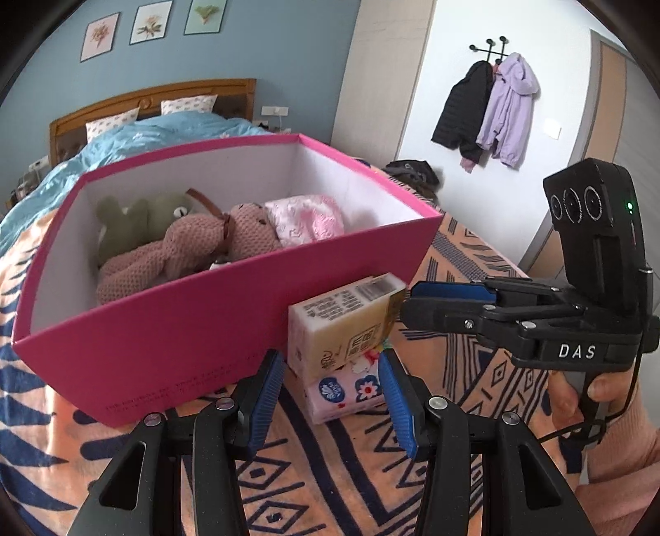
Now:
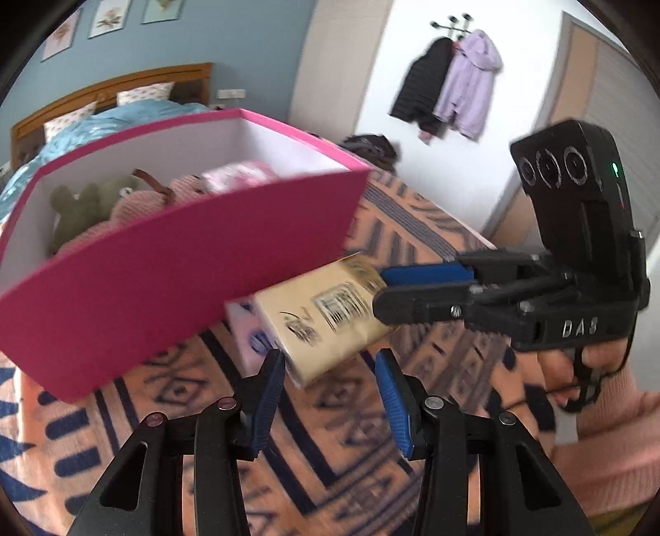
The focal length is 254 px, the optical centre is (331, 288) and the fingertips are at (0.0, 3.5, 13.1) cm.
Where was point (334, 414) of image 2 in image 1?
[391, 457]
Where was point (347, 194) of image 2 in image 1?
[418, 243]
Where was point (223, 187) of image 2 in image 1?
[288, 220]
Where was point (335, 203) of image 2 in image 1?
[410, 253]
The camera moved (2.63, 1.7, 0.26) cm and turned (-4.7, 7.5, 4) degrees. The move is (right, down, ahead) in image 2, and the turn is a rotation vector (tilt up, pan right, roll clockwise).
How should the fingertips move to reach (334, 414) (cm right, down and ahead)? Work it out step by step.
In image 1: (391, 457)
Lens distortion: too large to triangulate
Estimated depth ≈ 14.8 cm
Right of the camera ≈ 0.2 cm
Down from the camera ≈ 8.1 cm
From the fingertips = (right, down, depth) - fingertips = (0.2, 8.1, 14.8) - (0.0, 3.5, 13.1) = (0.2, 4.6, 1.7) cm
Between the fingers? no
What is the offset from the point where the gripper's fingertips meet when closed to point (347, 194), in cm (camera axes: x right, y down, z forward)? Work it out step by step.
In image 1: (418, 243)
Lens distortion: too large to triangulate
Estimated depth ≈ 18.0 cm
Right of the camera ≈ 1.1 cm
Down from the camera ≈ -7.0 cm
From the fingertips = (right, down, depth) - fingertips = (1.1, -7.0, 18.0) - (0.0, 3.5, 13.1) = (1.1, -10.5, 4.9) cm
Between the fingers? no
